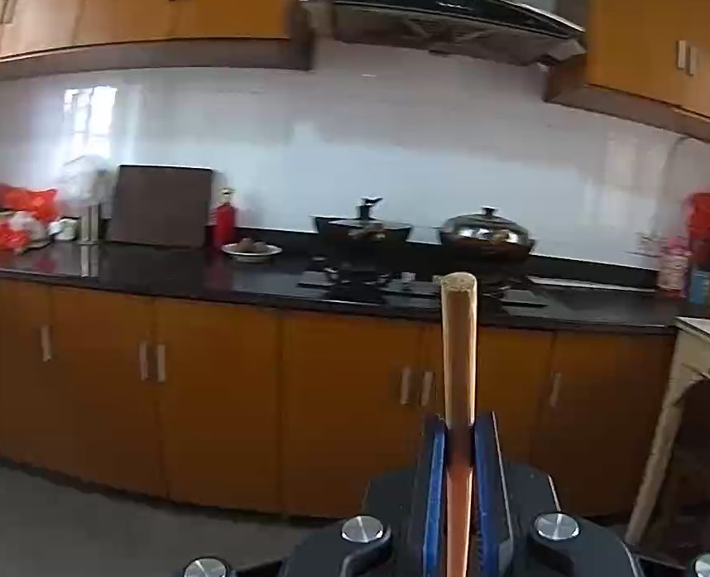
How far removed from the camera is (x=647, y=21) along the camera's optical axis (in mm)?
1325

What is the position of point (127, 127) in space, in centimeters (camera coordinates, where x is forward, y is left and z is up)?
(183.5, 93.4, 63.0)

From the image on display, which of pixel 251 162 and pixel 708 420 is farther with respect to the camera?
pixel 251 162

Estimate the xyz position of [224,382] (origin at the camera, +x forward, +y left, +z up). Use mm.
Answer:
(1393, 373, -259)

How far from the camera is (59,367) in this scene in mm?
1408

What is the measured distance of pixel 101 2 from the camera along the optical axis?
4.549ft

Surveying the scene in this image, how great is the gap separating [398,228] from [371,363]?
1.342 ft

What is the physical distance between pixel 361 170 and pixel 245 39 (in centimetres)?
65.2

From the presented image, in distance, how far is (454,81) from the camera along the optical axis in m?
1.756

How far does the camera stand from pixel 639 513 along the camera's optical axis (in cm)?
136.3

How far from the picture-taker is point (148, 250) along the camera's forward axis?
5.733 feet

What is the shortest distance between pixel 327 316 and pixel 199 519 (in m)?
0.801

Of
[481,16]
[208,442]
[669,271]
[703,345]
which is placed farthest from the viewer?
[669,271]

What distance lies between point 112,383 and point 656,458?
1682mm

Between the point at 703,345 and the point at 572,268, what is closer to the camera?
the point at 703,345

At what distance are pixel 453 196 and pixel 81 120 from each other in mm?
1568

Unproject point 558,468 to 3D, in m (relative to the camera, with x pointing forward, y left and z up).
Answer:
(1.434, -0.620, -0.567)

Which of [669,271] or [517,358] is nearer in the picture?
[517,358]

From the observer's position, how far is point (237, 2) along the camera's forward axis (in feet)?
4.520

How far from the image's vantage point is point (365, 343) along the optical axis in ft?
4.454

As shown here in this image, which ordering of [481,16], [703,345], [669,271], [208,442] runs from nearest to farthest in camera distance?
[703,345], [481,16], [208,442], [669,271]

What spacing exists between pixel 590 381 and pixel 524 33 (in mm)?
1075

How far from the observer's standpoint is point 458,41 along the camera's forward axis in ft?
5.136
